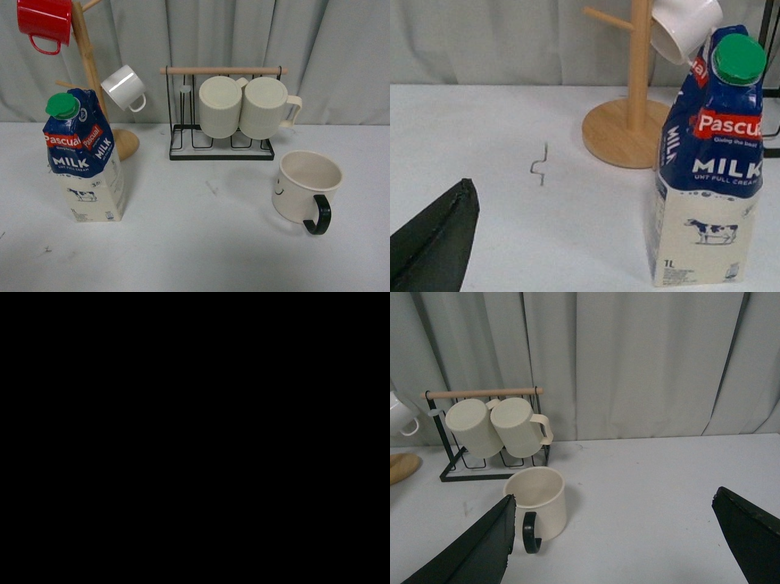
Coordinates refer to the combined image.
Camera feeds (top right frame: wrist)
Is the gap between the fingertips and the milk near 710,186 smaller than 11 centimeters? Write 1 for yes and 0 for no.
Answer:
0
